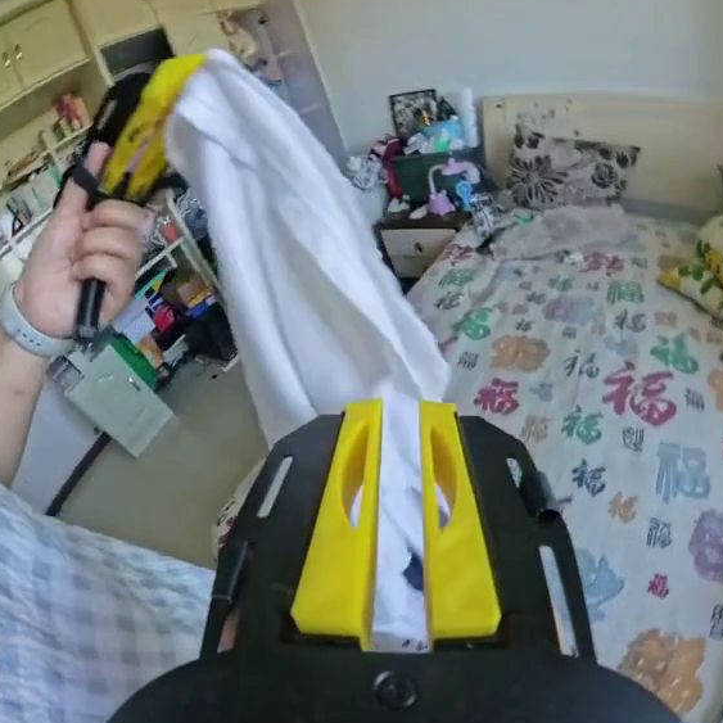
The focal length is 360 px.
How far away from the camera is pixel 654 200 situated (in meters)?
1.20

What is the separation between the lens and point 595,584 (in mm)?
430

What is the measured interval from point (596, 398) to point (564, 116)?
1.38 metres

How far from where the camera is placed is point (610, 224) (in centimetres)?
114.0

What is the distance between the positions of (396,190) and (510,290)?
1034 mm

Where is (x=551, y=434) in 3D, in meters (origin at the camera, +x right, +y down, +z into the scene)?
(0.396, 0.146, 0.673)

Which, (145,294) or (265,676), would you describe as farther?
(145,294)

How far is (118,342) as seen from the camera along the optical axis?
178.1cm

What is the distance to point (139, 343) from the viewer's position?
6.331ft

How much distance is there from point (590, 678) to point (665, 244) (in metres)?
1.57

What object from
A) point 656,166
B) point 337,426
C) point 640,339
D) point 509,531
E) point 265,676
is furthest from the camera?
point 656,166

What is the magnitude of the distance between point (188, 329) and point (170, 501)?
3.538ft

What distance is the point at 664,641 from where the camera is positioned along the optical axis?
12.18 inches

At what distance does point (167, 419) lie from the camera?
6.402 ft

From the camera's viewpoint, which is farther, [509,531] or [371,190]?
[371,190]

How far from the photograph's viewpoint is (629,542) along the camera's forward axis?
0.45m

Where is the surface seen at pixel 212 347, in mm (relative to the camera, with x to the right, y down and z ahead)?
(-901, -101, 2110)

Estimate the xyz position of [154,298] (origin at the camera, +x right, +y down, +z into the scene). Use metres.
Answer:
(-1.257, -0.407, 2.022)

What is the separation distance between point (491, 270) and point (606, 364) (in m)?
0.59

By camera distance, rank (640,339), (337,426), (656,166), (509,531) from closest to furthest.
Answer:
(509,531)
(337,426)
(640,339)
(656,166)

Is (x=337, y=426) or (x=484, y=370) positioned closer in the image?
(x=337, y=426)

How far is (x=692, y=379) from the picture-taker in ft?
2.05

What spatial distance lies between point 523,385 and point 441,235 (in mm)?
1056
